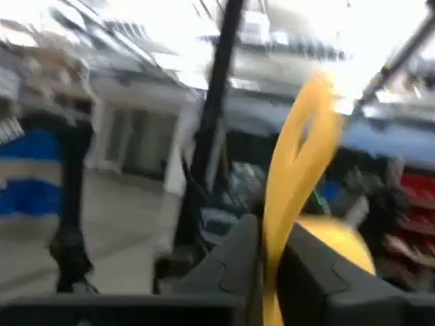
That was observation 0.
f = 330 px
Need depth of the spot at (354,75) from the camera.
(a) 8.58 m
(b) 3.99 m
(b) 3.99 m
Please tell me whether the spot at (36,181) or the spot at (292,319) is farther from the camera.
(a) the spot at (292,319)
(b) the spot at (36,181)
(b) the spot at (36,181)
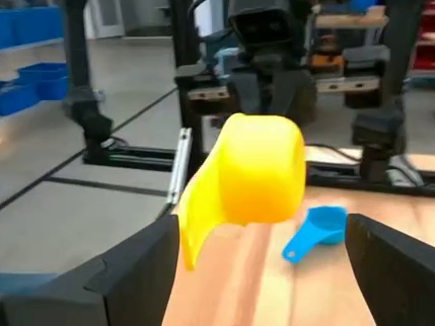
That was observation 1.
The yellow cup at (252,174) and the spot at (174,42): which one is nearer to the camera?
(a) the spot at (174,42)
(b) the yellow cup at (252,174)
(b) the yellow cup at (252,174)
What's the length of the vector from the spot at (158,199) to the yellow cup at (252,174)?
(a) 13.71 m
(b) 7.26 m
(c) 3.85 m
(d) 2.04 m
(d) 2.04 m
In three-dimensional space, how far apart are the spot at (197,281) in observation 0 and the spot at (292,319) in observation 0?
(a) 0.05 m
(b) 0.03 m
(b) 0.03 m
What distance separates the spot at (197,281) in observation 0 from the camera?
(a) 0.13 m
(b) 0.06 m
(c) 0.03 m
(b) 0.06 m
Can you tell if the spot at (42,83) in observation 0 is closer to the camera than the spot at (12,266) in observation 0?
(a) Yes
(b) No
(b) No
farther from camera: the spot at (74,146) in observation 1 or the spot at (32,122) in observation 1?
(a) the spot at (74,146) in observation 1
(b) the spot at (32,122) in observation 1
(b) the spot at (32,122) in observation 1
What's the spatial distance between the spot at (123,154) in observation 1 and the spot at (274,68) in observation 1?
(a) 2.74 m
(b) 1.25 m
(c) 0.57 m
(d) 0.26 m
(c) 0.57 m
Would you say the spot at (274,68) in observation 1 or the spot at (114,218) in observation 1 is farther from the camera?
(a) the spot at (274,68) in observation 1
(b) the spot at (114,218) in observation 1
(b) the spot at (114,218) in observation 1
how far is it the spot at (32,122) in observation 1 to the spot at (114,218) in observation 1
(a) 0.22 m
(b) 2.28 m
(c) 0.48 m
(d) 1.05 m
(b) 2.28 m
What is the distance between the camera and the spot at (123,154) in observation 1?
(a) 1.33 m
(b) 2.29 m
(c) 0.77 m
(c) 0.77 m
